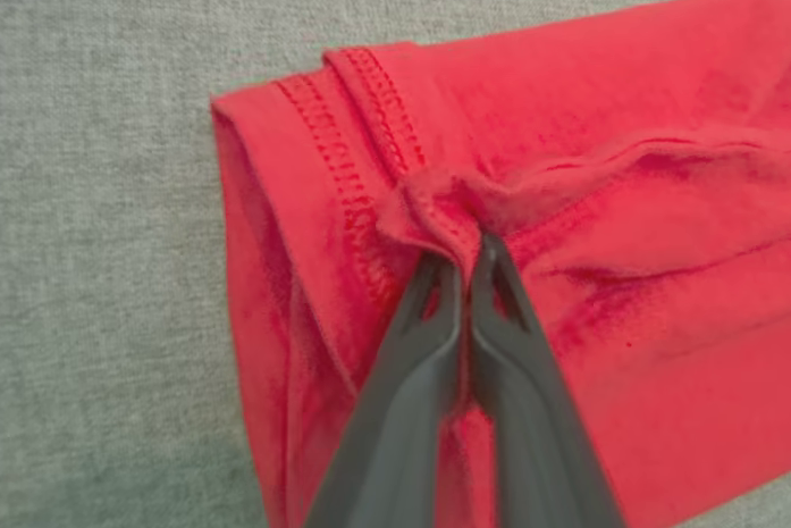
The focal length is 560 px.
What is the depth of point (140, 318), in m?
0.103
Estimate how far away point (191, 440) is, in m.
0.103
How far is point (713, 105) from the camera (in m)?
0.161
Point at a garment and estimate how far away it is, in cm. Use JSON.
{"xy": [752, 161], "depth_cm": 15.2}
